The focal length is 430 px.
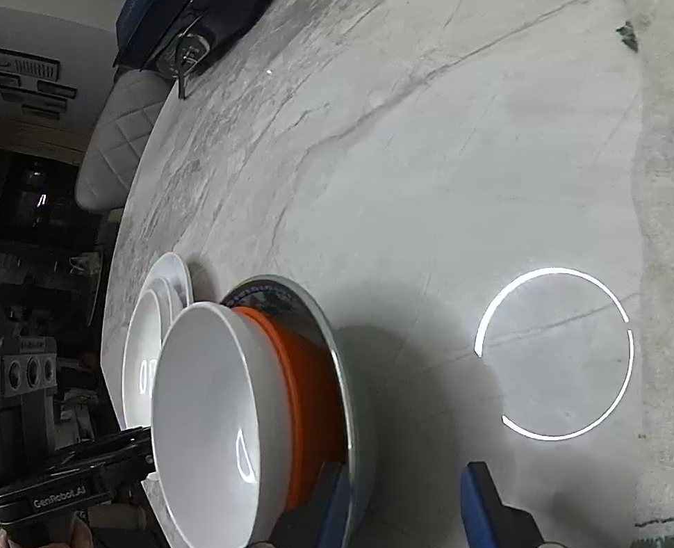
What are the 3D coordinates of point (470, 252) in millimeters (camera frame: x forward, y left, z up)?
(170, -54, 10)

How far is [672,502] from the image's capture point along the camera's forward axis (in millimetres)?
75

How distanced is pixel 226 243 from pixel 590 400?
30.8 centimetres

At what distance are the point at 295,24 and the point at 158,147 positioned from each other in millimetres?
439

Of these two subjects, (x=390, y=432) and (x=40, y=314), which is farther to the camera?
(x=40, y=314)

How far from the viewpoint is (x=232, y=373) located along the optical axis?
0.187 meters

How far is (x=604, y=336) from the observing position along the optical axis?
119 mm

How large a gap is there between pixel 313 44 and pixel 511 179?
267 millimetres

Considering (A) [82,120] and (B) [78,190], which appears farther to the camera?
(A) [82,120]

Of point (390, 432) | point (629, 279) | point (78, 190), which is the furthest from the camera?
point (78, 190)

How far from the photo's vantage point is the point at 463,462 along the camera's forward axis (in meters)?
0.146

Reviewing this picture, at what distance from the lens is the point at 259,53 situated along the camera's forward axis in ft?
1.483

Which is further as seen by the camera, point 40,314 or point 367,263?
point 40,314

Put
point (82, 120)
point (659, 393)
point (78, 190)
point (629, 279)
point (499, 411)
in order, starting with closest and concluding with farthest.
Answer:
point (659, 393), point (629, 279), point (499, 411), point (78, 190), point (82, 120)

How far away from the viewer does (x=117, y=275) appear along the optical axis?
779 millimetres

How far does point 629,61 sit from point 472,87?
3.12 inches

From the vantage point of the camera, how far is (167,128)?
731 mm

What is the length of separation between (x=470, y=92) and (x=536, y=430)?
160 mm

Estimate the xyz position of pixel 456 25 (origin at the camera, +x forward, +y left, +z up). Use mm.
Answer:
(214, -62, 151)

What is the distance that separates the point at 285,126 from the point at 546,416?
28.9 centimetres

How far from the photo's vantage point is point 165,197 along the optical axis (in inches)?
23.09

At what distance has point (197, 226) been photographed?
1.421 ft

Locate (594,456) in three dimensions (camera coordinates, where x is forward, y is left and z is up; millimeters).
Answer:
(110, -83, -56)
